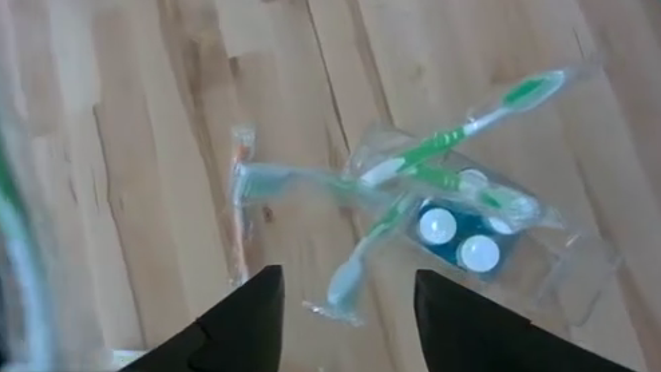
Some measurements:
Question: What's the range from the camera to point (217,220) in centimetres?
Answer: 39 cm

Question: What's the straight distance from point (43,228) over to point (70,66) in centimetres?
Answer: 17 cm

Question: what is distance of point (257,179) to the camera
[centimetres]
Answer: 39 cm

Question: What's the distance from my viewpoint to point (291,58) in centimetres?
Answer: 41 cm

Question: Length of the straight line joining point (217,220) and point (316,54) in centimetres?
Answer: 18 cm

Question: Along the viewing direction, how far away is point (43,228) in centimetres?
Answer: 40 cm

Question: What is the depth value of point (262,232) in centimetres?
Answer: 38 cm

